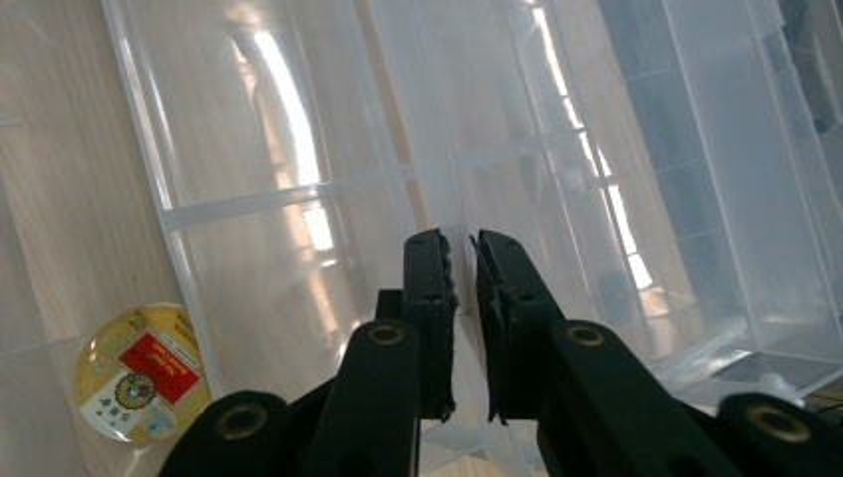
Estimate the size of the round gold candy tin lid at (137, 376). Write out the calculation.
True span ≈ 6.6 cm
Endpoints: (121, 316), (155, 440)
Apparent span = √((155 − 121)² + (440 − 316)²) = 129 px
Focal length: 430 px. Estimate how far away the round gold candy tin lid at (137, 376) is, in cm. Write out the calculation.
Depth = focal length × true span ÷ apparent span = 430 × 6.6 ÷ 129 = 22.0 cm
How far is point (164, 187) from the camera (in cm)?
25.2
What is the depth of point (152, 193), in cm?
25.0
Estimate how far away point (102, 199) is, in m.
0.24
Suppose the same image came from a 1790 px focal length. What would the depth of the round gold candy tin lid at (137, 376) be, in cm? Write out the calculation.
Depth = focal length × true span ÷ apparent span = 1790 × 6.6 ÷ 129 = 91.6 cm
